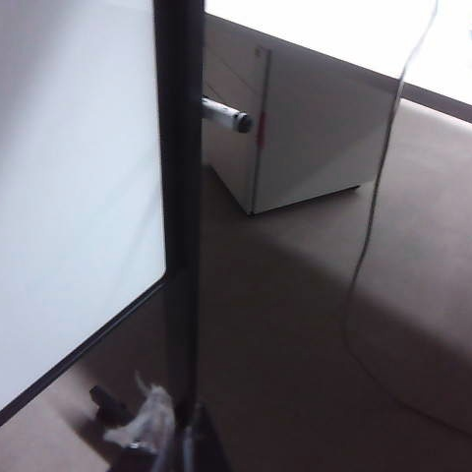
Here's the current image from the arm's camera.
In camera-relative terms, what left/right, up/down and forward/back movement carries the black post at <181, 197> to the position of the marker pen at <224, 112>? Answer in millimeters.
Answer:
Right by 40 mm / up by 62 mm / back by 56 mm
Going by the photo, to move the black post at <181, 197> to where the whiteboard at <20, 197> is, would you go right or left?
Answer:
Left
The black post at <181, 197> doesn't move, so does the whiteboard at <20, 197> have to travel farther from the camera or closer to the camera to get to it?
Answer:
Farther
